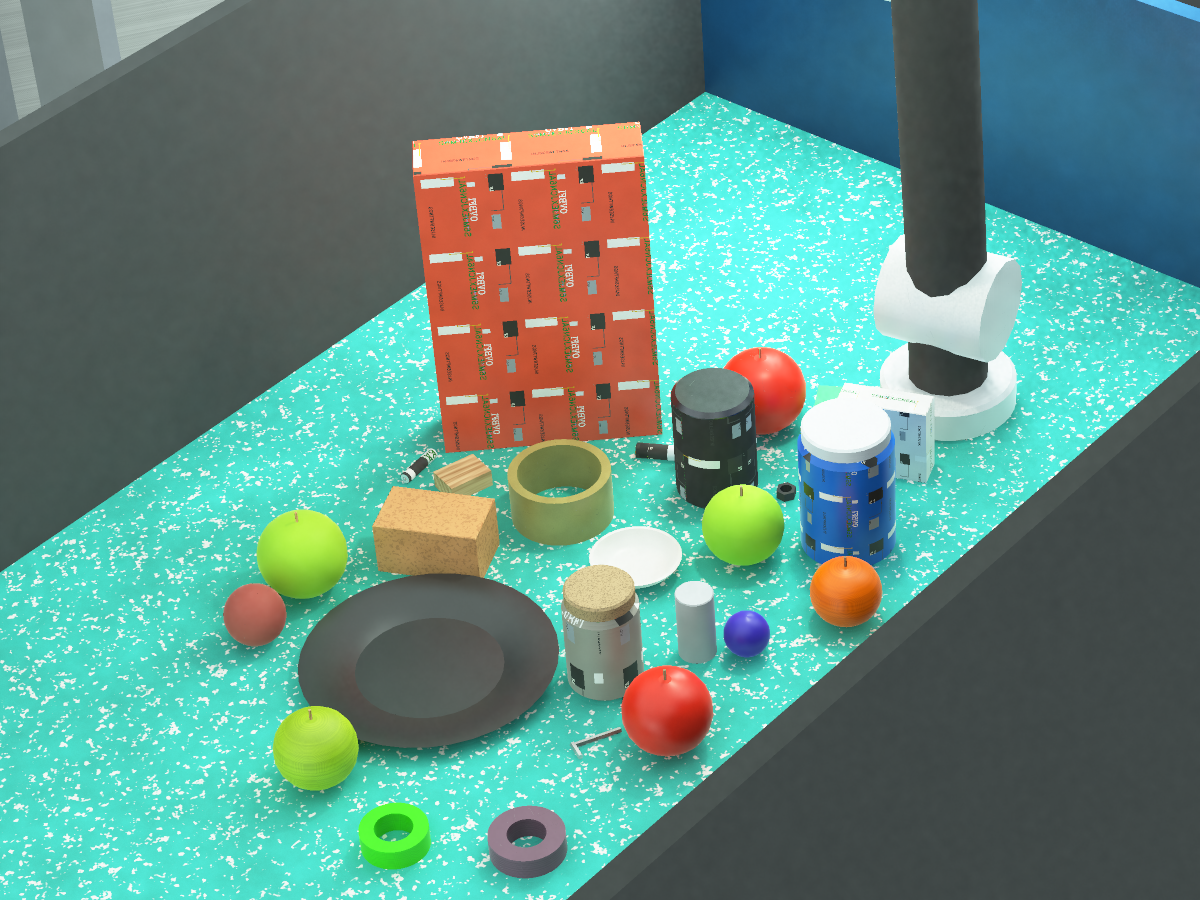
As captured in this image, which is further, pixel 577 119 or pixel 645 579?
pixel 577 119

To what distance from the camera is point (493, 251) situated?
9.551ft

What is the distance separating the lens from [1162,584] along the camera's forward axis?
2.327 meters

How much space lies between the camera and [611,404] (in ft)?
9.915

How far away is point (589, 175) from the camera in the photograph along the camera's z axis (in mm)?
2868

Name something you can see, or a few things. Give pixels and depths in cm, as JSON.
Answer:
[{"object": "box", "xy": [539, 285], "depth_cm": 293.6}]

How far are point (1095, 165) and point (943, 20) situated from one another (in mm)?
495

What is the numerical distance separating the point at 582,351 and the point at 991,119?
53.7 cm

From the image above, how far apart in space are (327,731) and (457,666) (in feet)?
0.576

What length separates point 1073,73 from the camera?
3.143 m

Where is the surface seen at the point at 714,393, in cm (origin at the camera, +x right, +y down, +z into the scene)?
(10.1, -5.0, 290.9)

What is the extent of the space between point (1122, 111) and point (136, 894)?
3.965ft

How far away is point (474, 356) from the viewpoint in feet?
9.777

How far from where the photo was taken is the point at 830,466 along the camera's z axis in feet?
9.207

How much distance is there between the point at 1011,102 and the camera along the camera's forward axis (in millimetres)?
3218

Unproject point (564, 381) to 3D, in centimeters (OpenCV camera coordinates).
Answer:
(-3.2, -6.2, 300.3)

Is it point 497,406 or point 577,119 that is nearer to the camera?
point 497,406

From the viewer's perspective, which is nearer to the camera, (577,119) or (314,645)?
(314,645)
